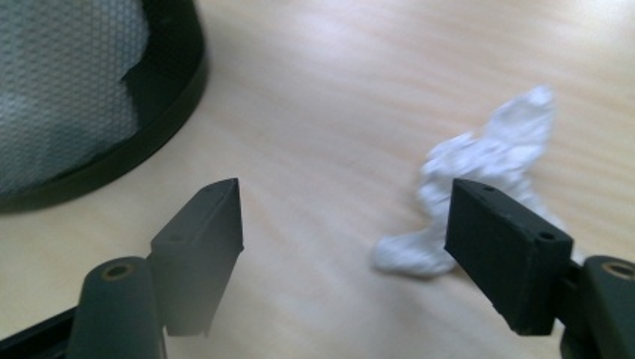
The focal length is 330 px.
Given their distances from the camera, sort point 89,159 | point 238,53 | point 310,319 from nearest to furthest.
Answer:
point 310,319
point 89,159
point 238,53

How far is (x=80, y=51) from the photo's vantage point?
130mm

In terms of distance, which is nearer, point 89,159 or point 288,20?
point 89,159

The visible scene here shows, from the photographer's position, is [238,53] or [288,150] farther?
[238,53]

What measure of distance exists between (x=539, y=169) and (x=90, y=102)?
223 millimetres

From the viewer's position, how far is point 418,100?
0.199m

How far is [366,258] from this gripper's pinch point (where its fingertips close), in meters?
0.048

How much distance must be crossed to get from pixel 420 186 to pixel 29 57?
0.173 m

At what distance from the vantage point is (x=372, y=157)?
0.582 ft

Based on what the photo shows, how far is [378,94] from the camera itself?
20.3cm

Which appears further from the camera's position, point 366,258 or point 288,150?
point 288,150

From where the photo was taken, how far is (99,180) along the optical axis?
0.171m

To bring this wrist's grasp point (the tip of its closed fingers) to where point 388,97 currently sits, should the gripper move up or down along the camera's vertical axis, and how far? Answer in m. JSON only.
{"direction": "up", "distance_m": 0.057}

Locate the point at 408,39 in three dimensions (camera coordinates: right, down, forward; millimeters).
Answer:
(65, -100, 231)

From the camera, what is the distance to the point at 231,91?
208 millimetres

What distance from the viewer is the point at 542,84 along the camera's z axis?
20.4cm

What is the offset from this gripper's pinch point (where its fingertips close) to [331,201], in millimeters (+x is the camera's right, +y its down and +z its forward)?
(-1, 5, 52)

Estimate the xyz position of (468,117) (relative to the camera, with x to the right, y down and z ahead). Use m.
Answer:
(0.089, -0.036, 0.191)

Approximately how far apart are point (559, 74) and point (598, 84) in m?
0.022

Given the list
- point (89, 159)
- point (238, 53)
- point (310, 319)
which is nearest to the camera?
point (310, 319)

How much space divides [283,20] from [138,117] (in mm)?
138

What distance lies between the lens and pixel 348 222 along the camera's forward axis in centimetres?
15.8

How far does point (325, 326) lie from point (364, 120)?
0.376 ft

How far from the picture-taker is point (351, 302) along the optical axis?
138 millimetres

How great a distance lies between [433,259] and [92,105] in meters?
0.167

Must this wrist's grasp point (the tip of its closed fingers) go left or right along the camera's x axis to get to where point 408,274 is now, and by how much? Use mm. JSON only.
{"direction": "right", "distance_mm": 31}

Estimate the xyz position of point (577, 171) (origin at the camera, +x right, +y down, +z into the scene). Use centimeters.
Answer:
(13.7, -0.4, 16.9)
